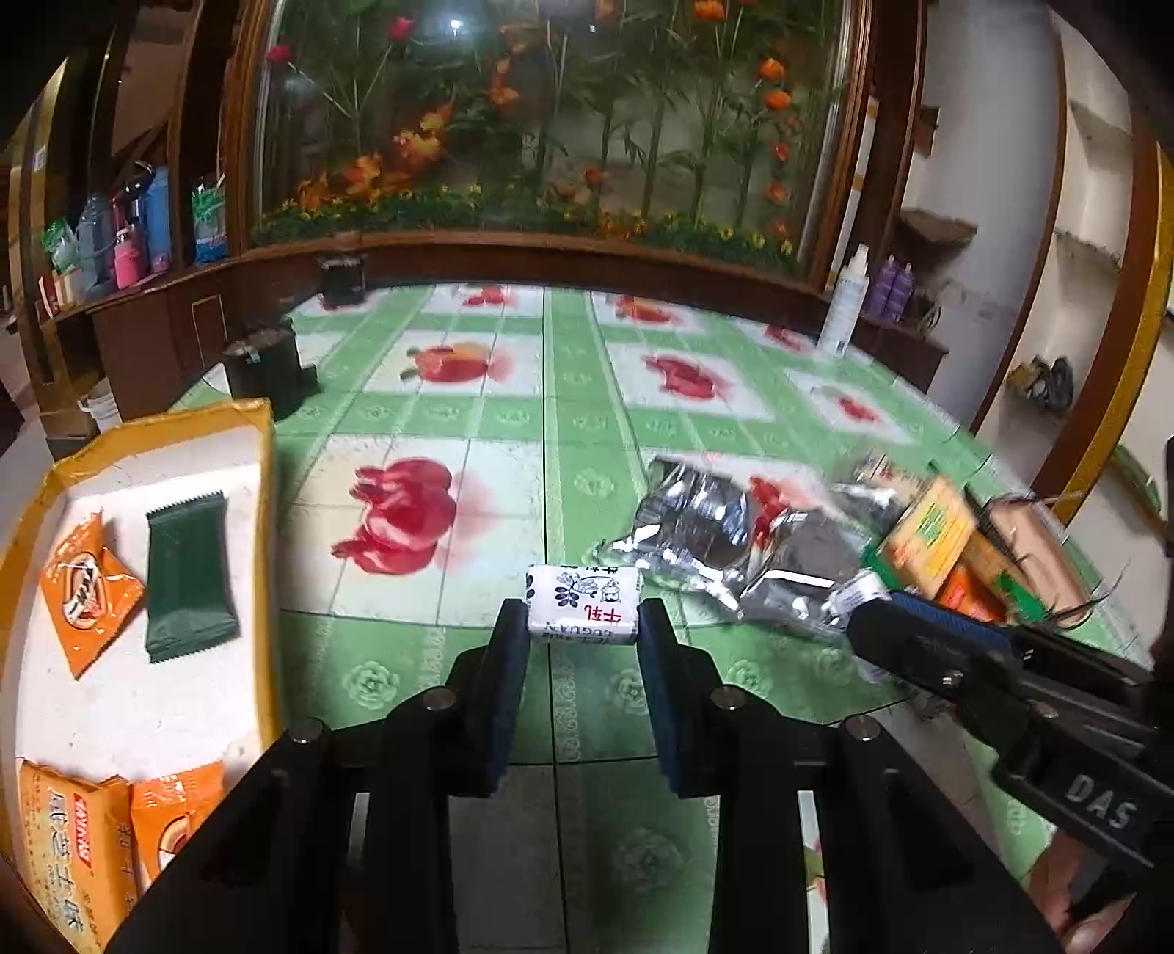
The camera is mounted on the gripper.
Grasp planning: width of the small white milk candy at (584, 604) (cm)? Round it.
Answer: Best guess: 2 cm.
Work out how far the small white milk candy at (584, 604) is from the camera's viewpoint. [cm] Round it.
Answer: Depth: 12 cm.
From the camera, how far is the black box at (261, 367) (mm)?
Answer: Around 235 mm.
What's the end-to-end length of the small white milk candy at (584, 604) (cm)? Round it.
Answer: 3 cm or so.
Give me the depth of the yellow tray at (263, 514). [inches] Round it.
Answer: Close to 6 in.
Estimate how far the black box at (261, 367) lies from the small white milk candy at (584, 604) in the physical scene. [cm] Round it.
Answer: It comes to 27 cm.
